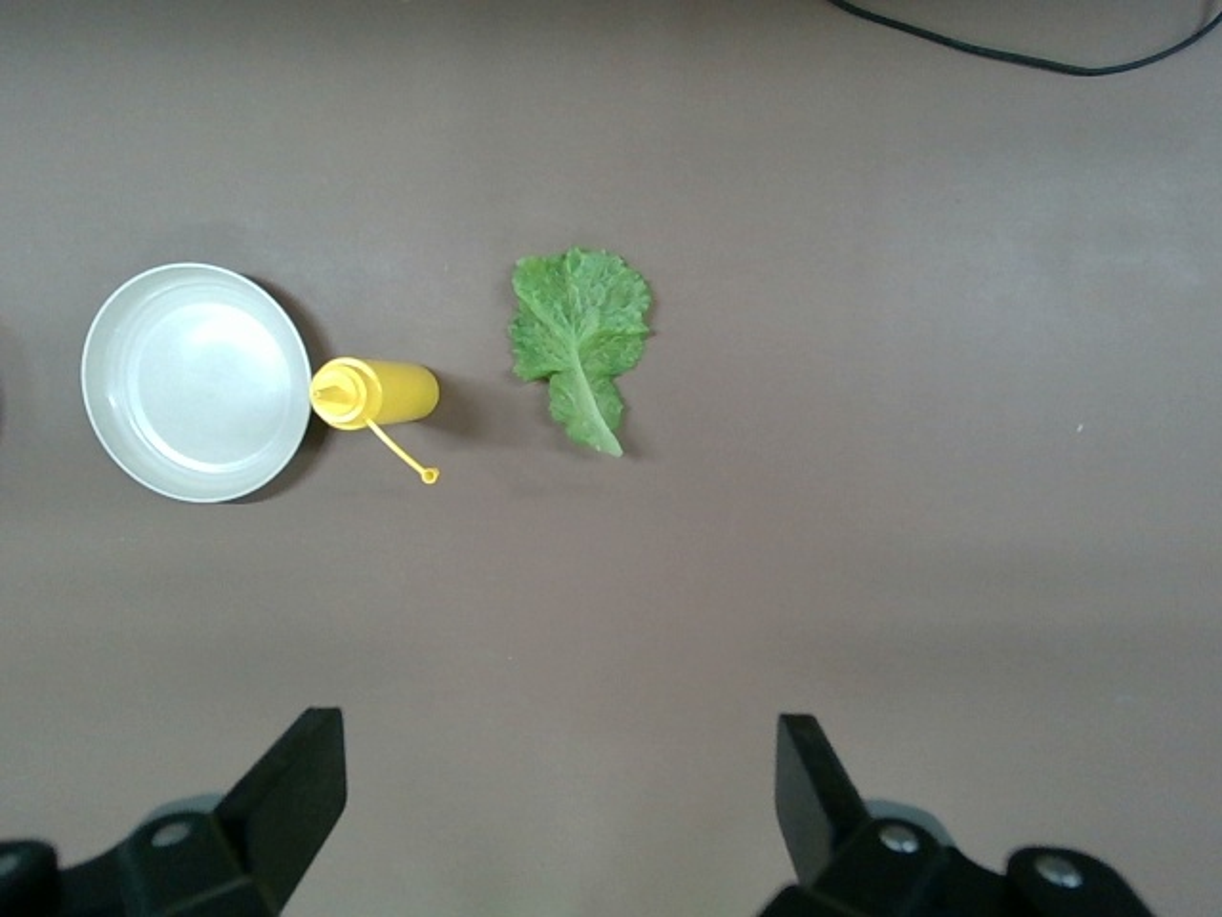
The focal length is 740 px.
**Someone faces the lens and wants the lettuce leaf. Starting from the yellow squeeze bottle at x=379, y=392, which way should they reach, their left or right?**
Left

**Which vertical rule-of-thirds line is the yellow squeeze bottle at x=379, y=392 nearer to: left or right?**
Left

